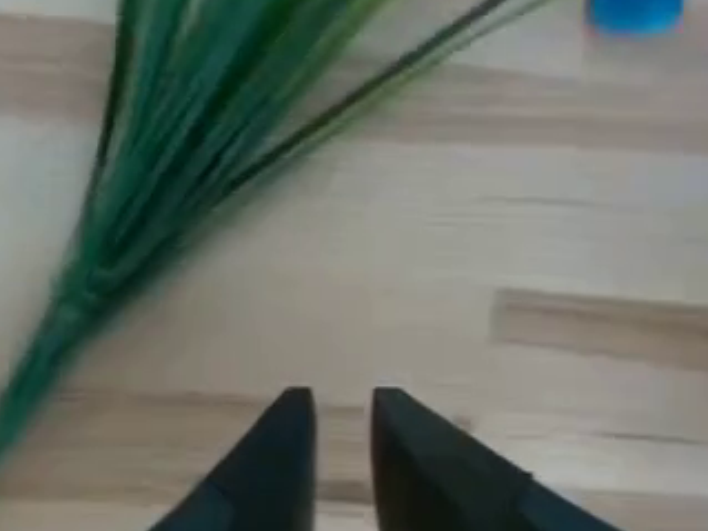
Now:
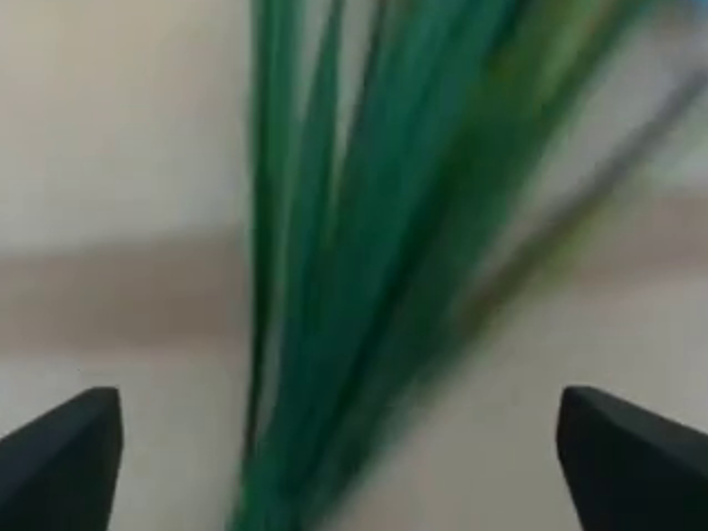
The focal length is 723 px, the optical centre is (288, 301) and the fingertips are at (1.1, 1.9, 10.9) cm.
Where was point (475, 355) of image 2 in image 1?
[288, 182]
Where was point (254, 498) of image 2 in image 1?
[81, 264]
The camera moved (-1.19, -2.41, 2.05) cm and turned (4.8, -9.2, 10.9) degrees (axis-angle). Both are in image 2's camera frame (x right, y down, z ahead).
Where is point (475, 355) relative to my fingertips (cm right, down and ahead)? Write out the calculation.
In image 1: (288, 182)
Lens distortion: small
With the camera's turn undone = (288, 182) rotated by (-4.8, 9.2, -10.9) degrees = (387, 233)
Shift in y = 233 - 355 = -122 px
Pixels from centre = 233 - 301 = -68 px
Depth = (focal length * move down - pixels from centre * move ahead) / shift = (723 * (-2.41) - (-68) * 2.05) / (-122) = (-1742.43 - (-139.4)) / (-122) = -1603.03 / (-122) = 13.1 cm
Right of the camera = (x - centre x) * depth / focal length = (475 - 288) * 13.1 / 723 = 3.4 cm
Down from the camera = (y - centre y) * depth / focal length = (355 - 301) * 13.1 / 723 = 1.0 cm
Offset = (right, down, depth) - fingertips = (3.4, 1.0, 13.1) - (1.1, 1.9, 10.9) = (2.3, -0.9, 2.2) cm
Between the fingers? no
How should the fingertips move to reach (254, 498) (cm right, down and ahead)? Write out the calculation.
In image 1: (81, 264)
Lens distortion: small
With the camera's turn undone = (81, 264) rotated by (-4.8, 9.2, -10.9) degrees = (204, 352)
Shift in y = 352 - 498 = -146 px
Pixels from centre = 352 - 301 = 51 px
Depth = (focal length * move down - pixels from centre * move ahead) / shift = (723 * (-2.41) - 51 * 2.05) / (-146) = (-1742.43 - 104.55) / (-146) = -1846.98 / (-146) = 12.7 cm
Right of the camera = (x - centre x) * depth / focal length = (254 - 288) * 12.7 / 723 = -0.6 cm
Down from the camera = (y - centre y) * depth / focal length = (498 - 301) * 12.7 / 723 = 3.5 cm
Offset = (right, down, depth) - fingertips = (-0.6, 3.5, 12.7) - (1.1, 1.9, 10.9) = (-1.7, 1.6, 1.8) cm
Between the fingers? no
